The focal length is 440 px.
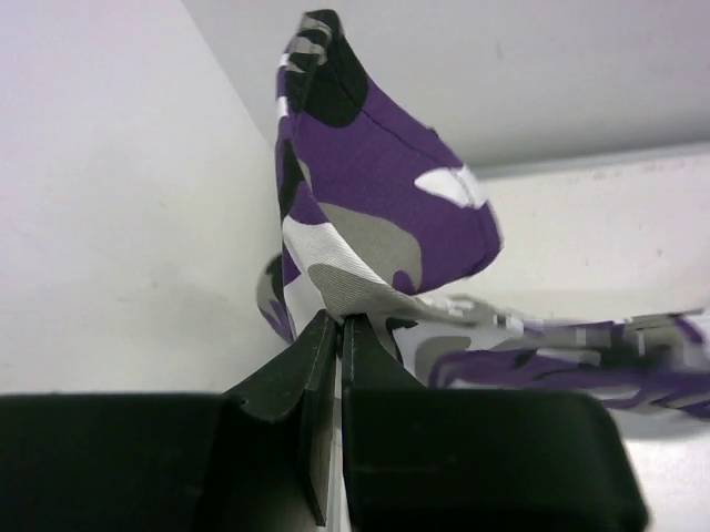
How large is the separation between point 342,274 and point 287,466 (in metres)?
0.084

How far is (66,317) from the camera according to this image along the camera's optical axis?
0.350 m

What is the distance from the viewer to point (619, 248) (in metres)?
0.621

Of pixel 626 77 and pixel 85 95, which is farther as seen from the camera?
pixel 626 77

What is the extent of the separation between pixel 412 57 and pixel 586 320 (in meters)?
0.438

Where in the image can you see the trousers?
(377, 222)

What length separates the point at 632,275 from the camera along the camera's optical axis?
0.601 meters

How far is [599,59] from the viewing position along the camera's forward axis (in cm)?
57.3

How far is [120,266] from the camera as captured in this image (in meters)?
0.410

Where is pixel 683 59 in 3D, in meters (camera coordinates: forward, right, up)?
(0.569, 0.450, 0.285)

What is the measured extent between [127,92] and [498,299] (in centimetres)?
54.0

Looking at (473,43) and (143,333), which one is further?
(473,43)

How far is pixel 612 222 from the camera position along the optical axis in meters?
0.641

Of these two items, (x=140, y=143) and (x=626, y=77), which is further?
(x=626, y=77)

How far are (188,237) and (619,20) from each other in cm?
60.0

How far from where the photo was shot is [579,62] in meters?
0.579

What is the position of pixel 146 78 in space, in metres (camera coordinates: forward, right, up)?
(0.468, -0.228, 0.211)

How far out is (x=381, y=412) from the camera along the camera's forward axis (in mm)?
37
